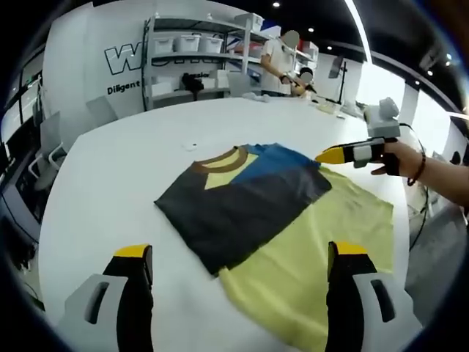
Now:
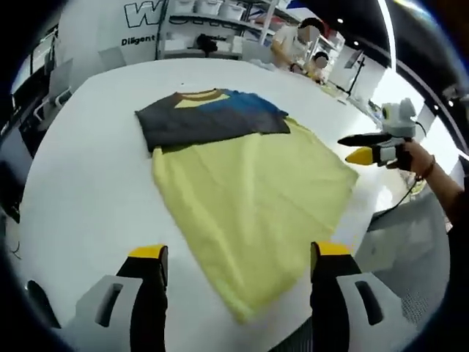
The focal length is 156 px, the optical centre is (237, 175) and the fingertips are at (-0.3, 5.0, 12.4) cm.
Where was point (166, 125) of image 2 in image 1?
[211, 224]
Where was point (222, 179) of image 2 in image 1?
[300, 273]
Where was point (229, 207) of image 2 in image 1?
[319, 302]
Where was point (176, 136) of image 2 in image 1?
[234, 241]
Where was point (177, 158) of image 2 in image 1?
[250, 272]
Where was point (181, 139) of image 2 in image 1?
[242, 245]
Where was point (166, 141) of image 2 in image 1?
[228, 253]
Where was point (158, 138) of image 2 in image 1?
[216, 253]
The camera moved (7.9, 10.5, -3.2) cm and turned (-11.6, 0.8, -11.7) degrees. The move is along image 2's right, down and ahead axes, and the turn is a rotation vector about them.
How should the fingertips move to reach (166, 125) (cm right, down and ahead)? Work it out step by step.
In image 1: (211, 224)
Lens distortion: too large to triangulate
Depth by eye ≈ 24.7 cm
Right of the camera ≈ -12.7 cm
Down from the camera ≈ -9.1 cm
Offset = (right, down, depth) − fingertips = (-12.7, -9.1, 24.7) − (-0.3, 5.0, 12.4) = (-12.4, -14.1, 12.3) cm
Would the fingertips close on that exact spot? no
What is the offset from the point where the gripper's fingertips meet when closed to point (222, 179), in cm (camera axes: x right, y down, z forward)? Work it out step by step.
In image 1: (300, 273)
Lens distortion: too large to triangulate
Depth by eye ≈ 20.5 cm
Right of the camera ≈ -2.1 cm
Down from the camera ≈ 0.4 cm
Offset = (right, down, depth) − fingertips = (-2.1, 0.4, 20.5) − (-0.3, 5.0, 12.4) = (-1.8, -4.6, 8.1) cm
Would the fingertips close on that exact spot? no
